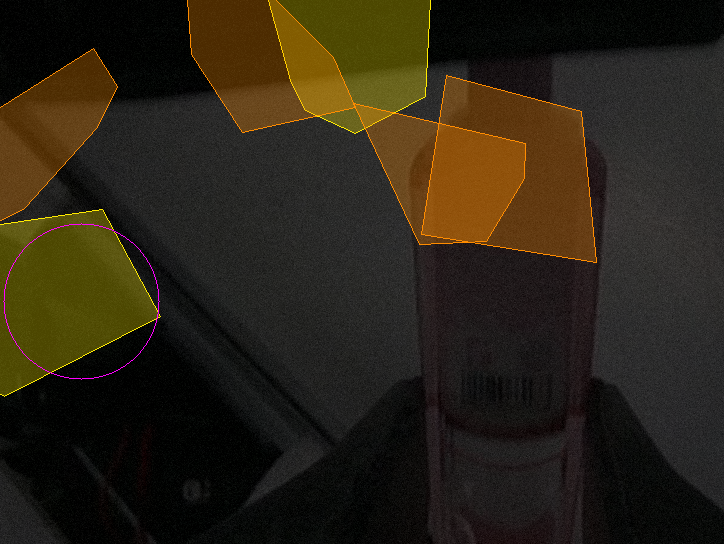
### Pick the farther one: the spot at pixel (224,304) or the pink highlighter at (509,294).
Farther: the spot at pixel (224,304)

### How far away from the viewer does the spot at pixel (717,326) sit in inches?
13.4 inches from the camera.

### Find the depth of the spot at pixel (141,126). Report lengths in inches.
About 21.0 inches.

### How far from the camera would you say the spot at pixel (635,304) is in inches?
I'd estimate 14.2 inches.

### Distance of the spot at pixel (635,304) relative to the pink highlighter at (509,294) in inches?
Somewhere around 9.8 inches.

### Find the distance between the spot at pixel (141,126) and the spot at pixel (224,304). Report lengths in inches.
The distance is about 4.8 inches.

